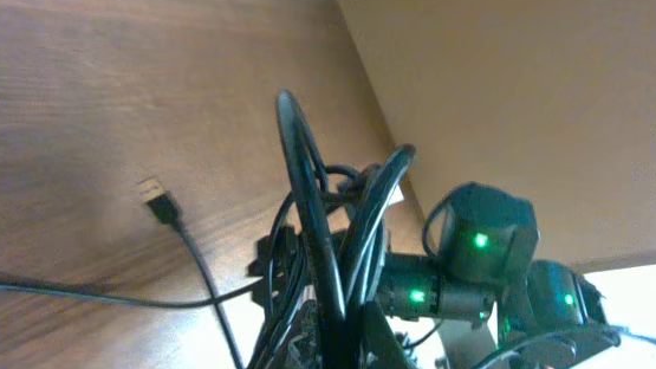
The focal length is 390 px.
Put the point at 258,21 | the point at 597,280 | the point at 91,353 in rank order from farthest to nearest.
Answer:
the point at 597,280, the point at 258,21, the point at 91,353

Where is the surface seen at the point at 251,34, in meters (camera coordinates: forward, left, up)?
(0.625, 0.123, 0.241)

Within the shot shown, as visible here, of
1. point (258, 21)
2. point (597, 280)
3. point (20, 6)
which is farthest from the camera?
point (597, 280)

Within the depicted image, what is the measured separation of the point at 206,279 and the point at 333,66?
56.4 cm

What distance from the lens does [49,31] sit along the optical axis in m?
0.37

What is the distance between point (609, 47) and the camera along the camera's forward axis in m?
0.74

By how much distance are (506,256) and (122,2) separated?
0.48 m

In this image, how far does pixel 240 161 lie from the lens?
20.33 inches

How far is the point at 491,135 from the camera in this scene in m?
0.88

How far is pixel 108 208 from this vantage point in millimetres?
361

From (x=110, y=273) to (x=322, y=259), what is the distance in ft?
1.05

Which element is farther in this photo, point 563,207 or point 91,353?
point 563,207

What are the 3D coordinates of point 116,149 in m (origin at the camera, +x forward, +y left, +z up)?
(0.385, 0.206, 0.034)

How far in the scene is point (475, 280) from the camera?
308 mm

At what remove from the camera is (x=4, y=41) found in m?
0.34

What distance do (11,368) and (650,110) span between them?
3.339 ft

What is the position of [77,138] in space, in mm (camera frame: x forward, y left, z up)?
(358, 227, 41)

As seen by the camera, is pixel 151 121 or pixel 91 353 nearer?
pixel 91 353

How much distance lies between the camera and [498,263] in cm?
29.2

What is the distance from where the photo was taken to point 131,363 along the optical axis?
33.6cm

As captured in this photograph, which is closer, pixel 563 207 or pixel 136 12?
pixel 136 12

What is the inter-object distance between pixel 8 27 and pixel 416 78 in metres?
0.78
